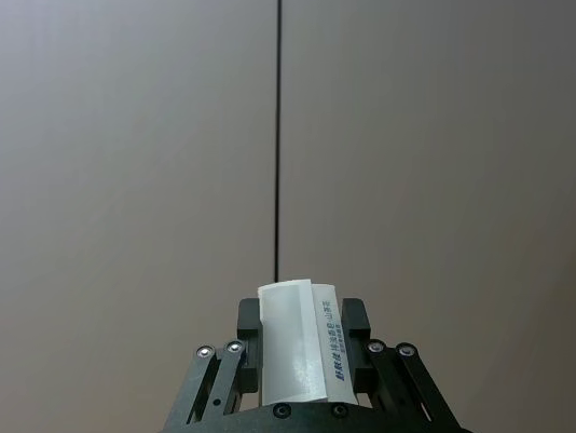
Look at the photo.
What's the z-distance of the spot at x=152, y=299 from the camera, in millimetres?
Approximately 337 mm.
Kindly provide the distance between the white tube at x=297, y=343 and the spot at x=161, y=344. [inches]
Around 8.6 in, point to point.
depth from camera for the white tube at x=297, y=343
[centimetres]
Maybe 15.5 cm.
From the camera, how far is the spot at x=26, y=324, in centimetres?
It's 31.0 cm away.
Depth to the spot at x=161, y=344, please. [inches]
13.3 in, roughly.
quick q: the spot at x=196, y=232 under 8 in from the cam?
No.
